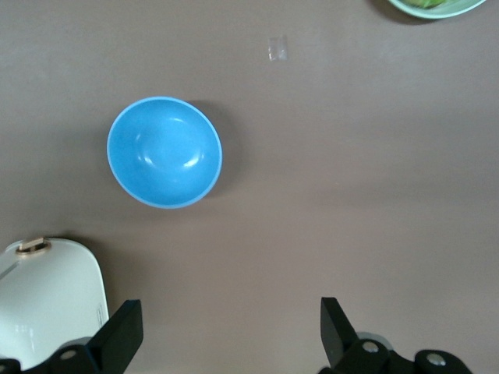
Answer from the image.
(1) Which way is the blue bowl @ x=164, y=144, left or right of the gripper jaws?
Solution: Left.
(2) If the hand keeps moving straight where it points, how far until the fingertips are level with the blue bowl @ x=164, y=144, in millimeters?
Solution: 246 mm.
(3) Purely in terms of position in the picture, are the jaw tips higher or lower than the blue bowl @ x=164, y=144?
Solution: Lower.
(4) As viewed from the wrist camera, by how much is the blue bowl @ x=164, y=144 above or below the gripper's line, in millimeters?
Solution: Up 102 mm.
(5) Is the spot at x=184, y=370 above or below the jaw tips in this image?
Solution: Below.
